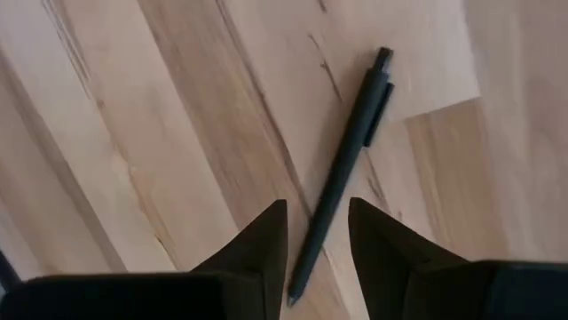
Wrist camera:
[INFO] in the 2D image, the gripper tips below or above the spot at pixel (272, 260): above
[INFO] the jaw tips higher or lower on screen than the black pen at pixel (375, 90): lower
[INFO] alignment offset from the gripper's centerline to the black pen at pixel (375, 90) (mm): 27 right / 40 up
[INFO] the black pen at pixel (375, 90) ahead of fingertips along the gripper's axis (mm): 32
